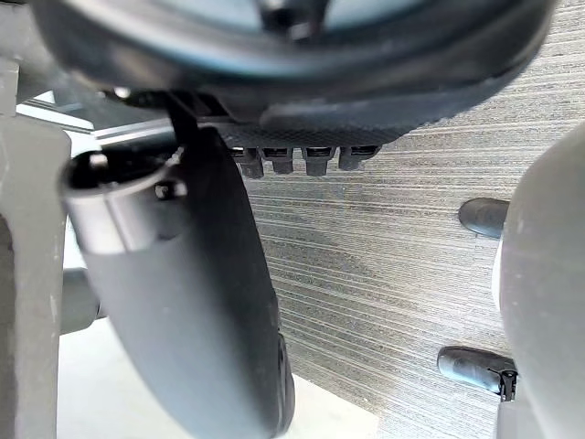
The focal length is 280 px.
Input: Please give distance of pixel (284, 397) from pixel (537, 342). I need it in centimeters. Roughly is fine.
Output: Somewhere around 10 cm.
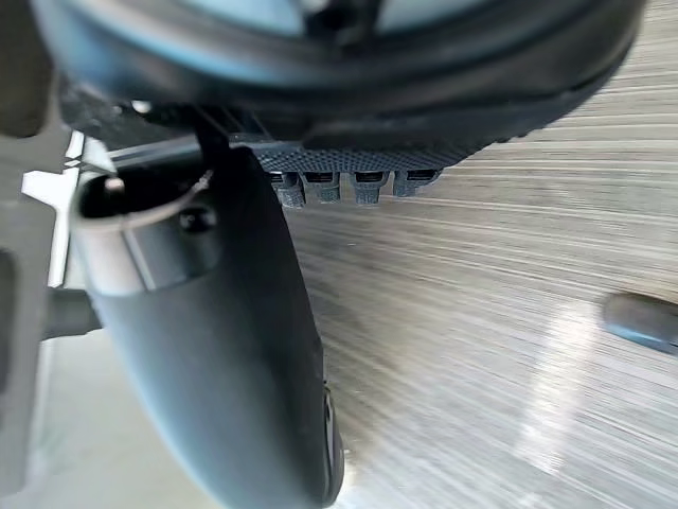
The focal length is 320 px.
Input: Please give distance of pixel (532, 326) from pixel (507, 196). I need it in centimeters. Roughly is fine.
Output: Somewhere around 24 cm.
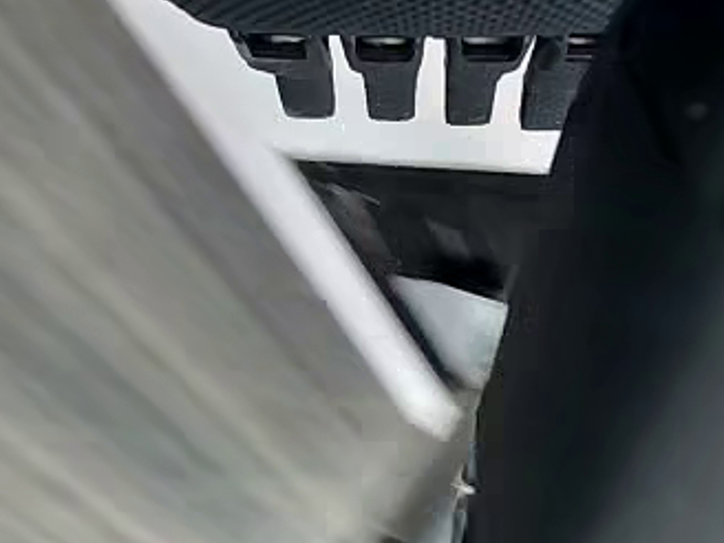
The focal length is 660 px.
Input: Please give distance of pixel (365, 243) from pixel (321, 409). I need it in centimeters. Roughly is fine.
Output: Somewhere around 39 cm.
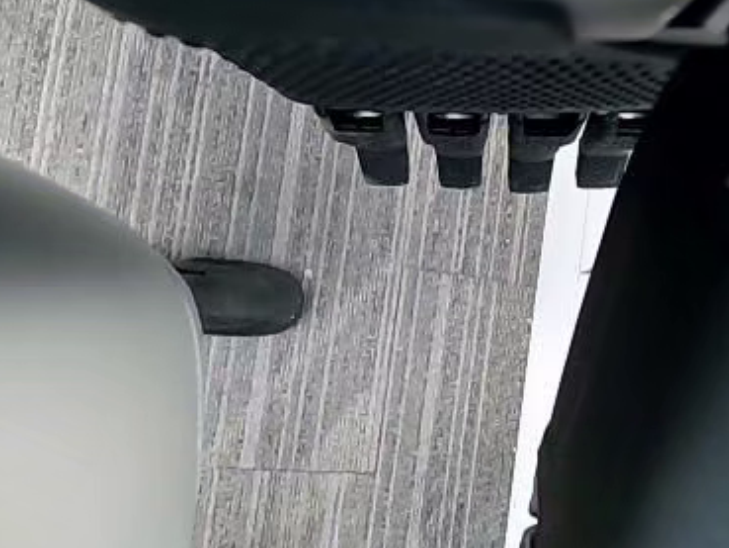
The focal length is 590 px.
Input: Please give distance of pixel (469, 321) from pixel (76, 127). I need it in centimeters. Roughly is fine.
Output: Somewhere around 39 cm.
